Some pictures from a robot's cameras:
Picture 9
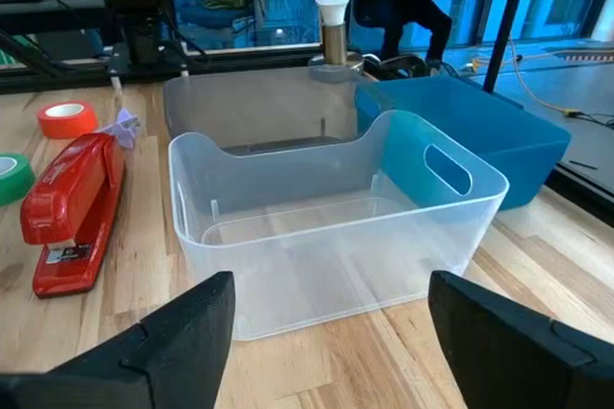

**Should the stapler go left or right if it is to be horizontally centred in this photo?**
right

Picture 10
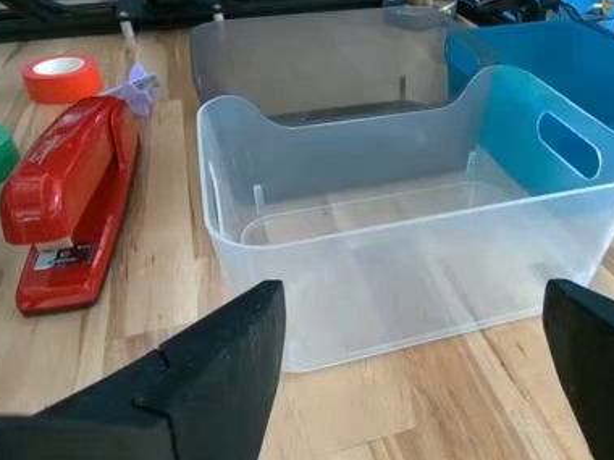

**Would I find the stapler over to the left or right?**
left

